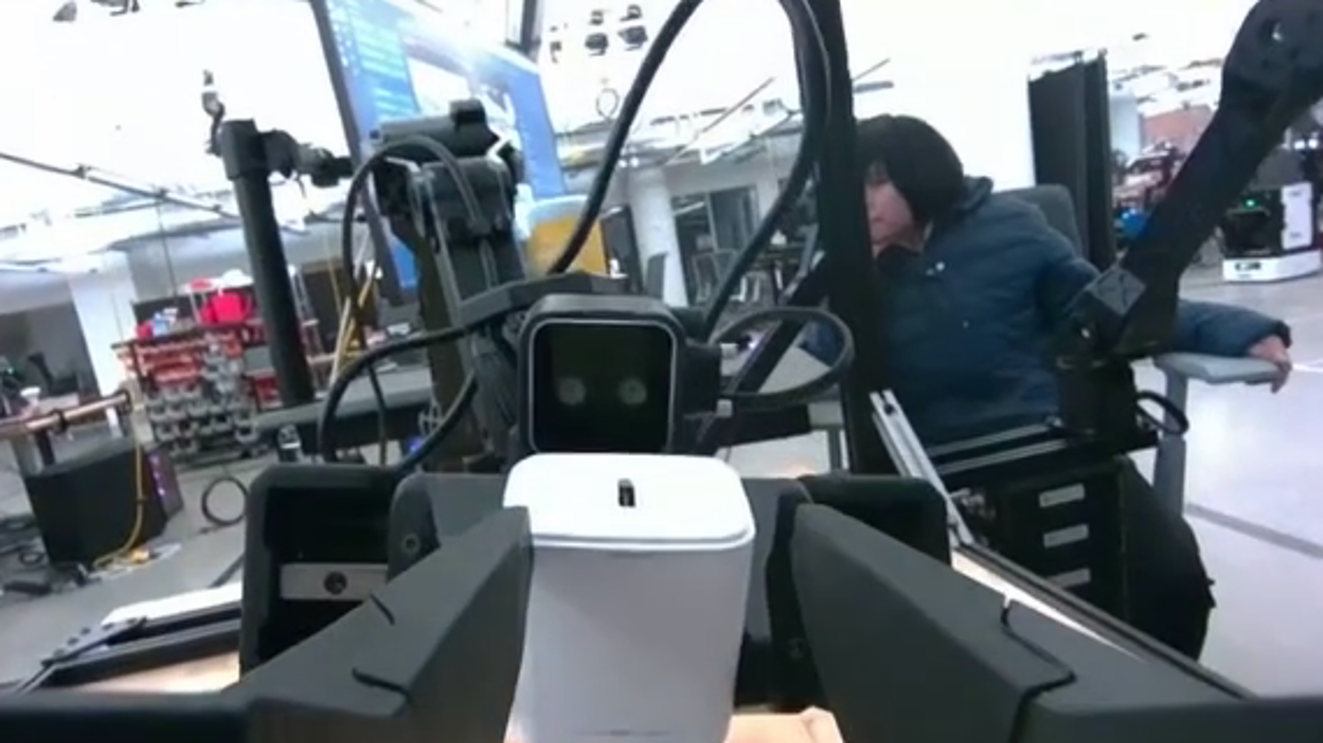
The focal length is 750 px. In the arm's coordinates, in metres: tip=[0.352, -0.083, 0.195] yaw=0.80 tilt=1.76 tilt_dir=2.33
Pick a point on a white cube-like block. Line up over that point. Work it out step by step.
White cube-like block: pixel (641, 518)
Where the gripper would land: (677, 585)
Gap right in the picture: about -0.003 m
Gap up in the picture: about -0.003 m
Picture right, in the arm's axes = (cos(yaw), sin(yaw)) = (cos(0.80), sin(0.80)) = (0.697, 0.717)
Picture up, in the arm's axes = (-sin(yaw), cos(yaw)) = (-0.717, 0.697)
Move = gap right * picture right + gap up * picture up = -0.003 * (0.697, 0.717) + (-0.003) * (-0.717, 0.697) = (0.000, -0.004) m
New position = tip + move = (0.352, -0.083) + (0.000, -0.004) = (0.352, -0.087) m
Distance to move = sqrt(0.000^2 + (-0.004)^2) = 0.004 m
Lined up already (within 0.02 m)? 0.004 < 0.02, so yes
